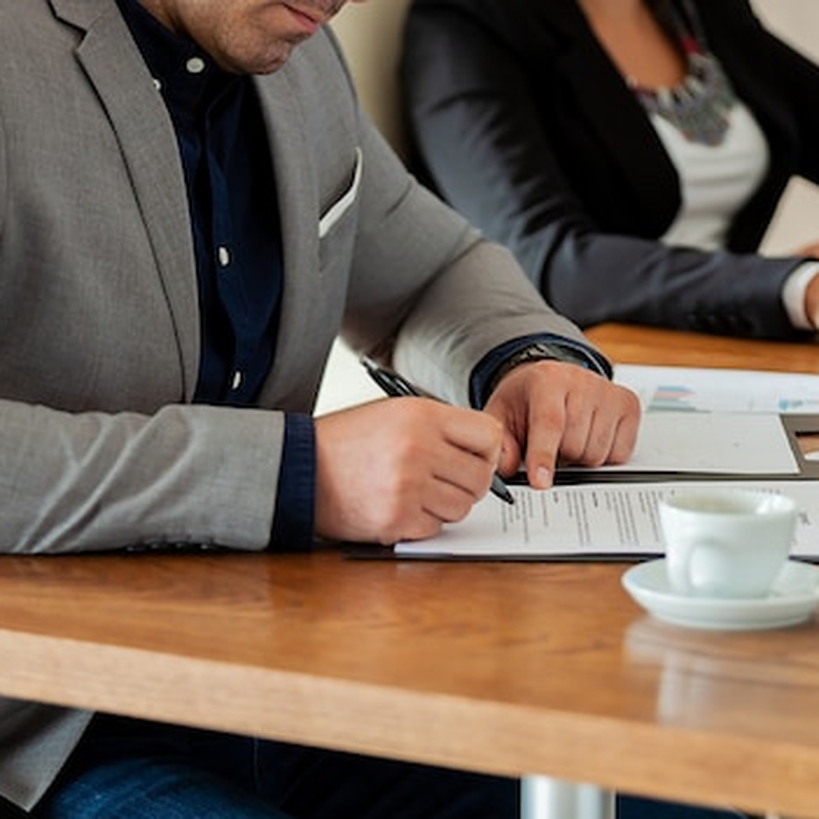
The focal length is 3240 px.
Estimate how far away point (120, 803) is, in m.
2.045
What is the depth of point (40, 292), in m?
2.058
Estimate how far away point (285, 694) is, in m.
1.743
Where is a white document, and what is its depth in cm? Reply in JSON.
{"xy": [624, 523], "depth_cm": 202.9}
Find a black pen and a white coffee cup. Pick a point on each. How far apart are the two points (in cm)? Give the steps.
Black pen: pixel (416, 393), depth ≈ 209.6 cm
White coffee cup: pixel (726, 540), depth ≈ 180.7 cm
Gap across the image ≈ 20.0 cm
Depth gap = 209.6 - 180.7 = 28.9 cm
Straight-line distance = sqrt(gap across the image^2 + depth gap^2) = sqrt(20.0^2 + 28.9^2) = 35.1 cm
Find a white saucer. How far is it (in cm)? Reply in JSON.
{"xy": [733, 610], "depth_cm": 181.5}
